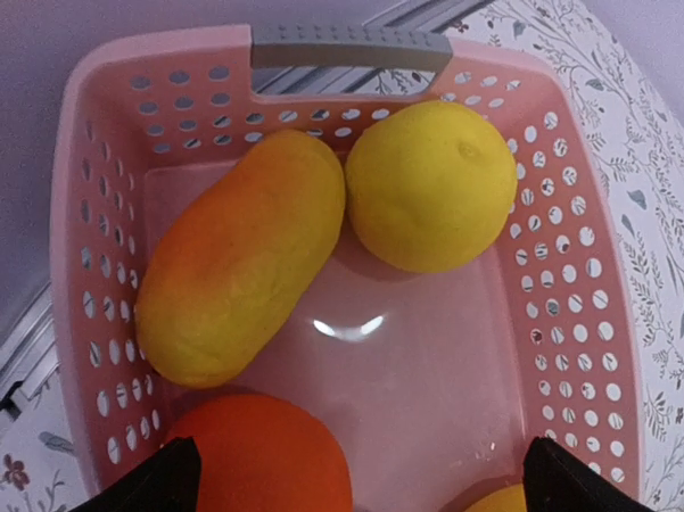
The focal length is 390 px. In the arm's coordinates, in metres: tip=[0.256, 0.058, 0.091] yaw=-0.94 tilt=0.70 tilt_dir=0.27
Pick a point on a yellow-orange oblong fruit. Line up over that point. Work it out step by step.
Yellow-orange oblong fruit: pixel (233, 256)
Spot straight below the gripper: (329, 431)
Offset right in the image ~ -0.035 m
Offset up in the image ~ 0.060 m
Image right, in the arm's axes = (cos(yaw), sin(yaw)) = (cos(-0.94), sin(-0.94)) = (0.590, -0.808)
Image up, in the arm's axes = (-sin(yaw), cos(yaw)) = (0.808, 0.590)
Move = offset right * image right + offset up * image up = -0.035 * (0.590, -0.808) + 0.060 * (0.808, 0.590) = (0.028, 0.064) m
Goal = tip + move = (0.256, 0.058) + (0.028, 0.064) = (0.284, 0.122) m
Length of the move = sqrt(0.028**2 + 0.064**2) = 0.070 m
Lined up before the move (within 0.02 m)? 0.070 >= 0.02, so no
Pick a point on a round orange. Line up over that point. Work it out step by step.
Round orange: pixel (256, 472)
Spot straight below the gripper: (329, 431)
Offset right in the image ~ -0.027 m
Offset up in the image ~ -0.010 m
Image right, in the arm's axes = (cos(yaw), sin(yaw)) = (cos(-0.94), sin(-0.94)) = (0.590, -0.808)
Image up, in the arm's axes = (-sin(yaw), cos(yaw)) = (0.808, 0.590)
Move = offset right * image right + offset up * image up = -0.027 * (0.590, -0.808) + (-0.010) * (0.808, 0.590) = (-0.024, 0.016) m
Goal = tip + move = (0.256, 0.058) + (-0.024, 0.016) = (0.232, 0.074) m
Length of the move = sqrt((-0.024)**2 + 0.016**2) = 0.029 m
Lined up before the move (within 0.02 m)? 0.029 >= 0.02, so no
